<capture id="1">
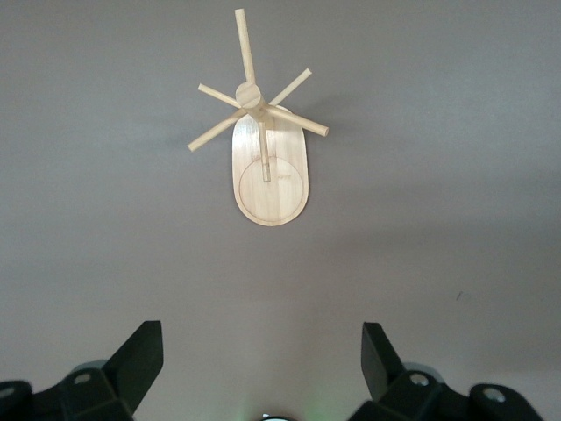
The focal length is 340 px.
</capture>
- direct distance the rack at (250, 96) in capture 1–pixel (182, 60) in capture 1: 34 centimetres.
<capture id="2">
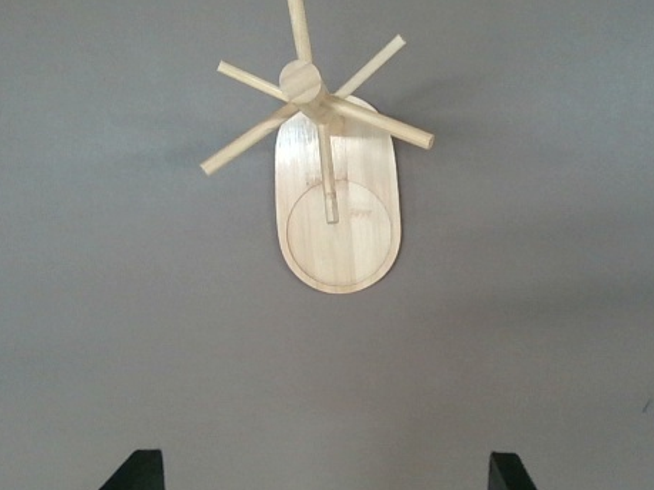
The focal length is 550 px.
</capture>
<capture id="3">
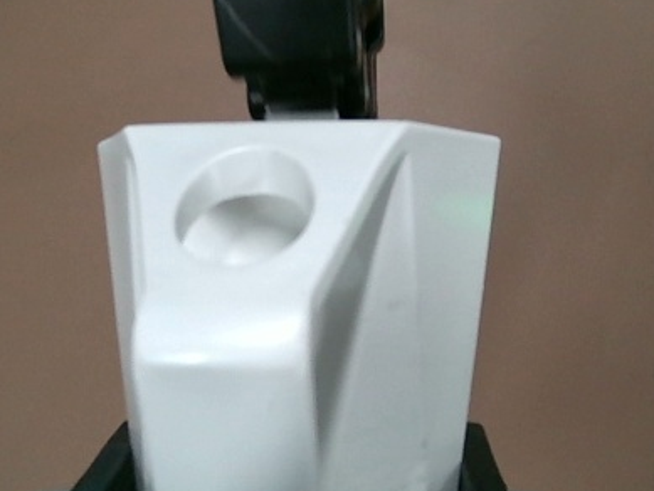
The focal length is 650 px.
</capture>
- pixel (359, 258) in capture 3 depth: 10 centimetres.
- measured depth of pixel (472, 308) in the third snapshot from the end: 67 centimetres.
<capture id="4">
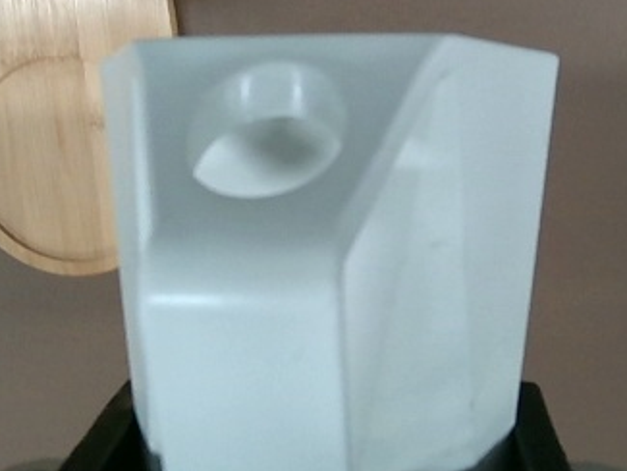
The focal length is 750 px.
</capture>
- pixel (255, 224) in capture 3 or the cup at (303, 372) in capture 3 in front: The cup at (303, 372) in capture 3.
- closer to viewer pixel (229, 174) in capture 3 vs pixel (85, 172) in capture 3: Pixel (229, 174) in capture 3.
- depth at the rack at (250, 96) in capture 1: 33 centimetres.
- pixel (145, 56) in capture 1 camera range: 60 centimetres.
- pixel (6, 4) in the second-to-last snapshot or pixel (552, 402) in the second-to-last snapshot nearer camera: Pixel (552, 402) in the second-to-last snapshot.
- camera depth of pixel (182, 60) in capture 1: 60 centimetres.
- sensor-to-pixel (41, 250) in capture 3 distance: 64 centimetres.
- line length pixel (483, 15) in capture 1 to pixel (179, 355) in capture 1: 85 centimetres.
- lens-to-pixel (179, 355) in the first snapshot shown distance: 69 centimetres.
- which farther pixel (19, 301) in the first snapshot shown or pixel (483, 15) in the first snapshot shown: Pixel (19, 301) in the first snapshot shown.
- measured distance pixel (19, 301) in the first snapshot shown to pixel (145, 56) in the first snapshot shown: 54 centimetres.
